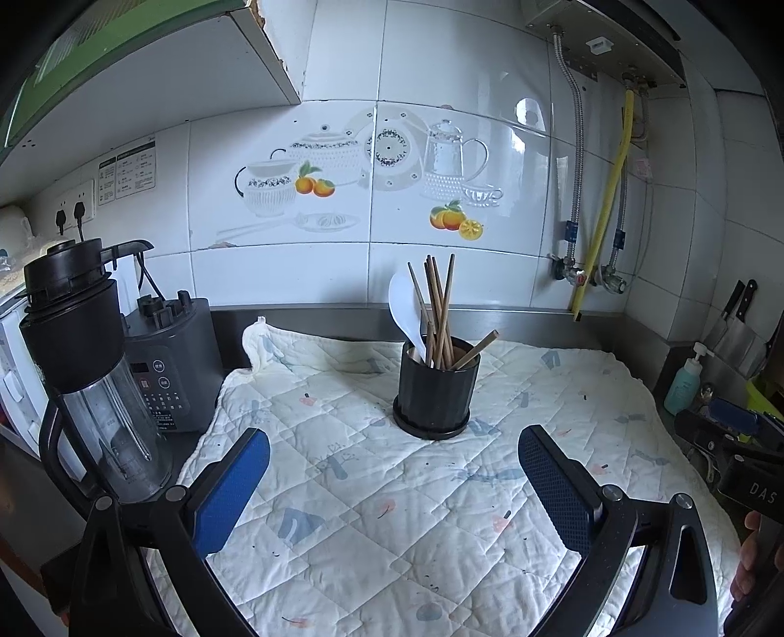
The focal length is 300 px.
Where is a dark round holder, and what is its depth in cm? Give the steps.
Position in the image: (434, 399)
Endpoints: (399, 387), (469, 400)
Size in pixels = √((469 - 399)² + (400 - 387)²) = 71 px
Actual size ≈ 9.7 cm
Depth = focal length · actual size / size in pixels = 300 · 9.7 / 71 = 41.0 cm
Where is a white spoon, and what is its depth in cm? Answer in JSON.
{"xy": [404, 306], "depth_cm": 41.0}
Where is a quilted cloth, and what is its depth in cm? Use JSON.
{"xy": [368, 529], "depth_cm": 26.5}
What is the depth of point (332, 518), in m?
0.274
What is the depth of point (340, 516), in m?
0.277
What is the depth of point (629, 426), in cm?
40.0
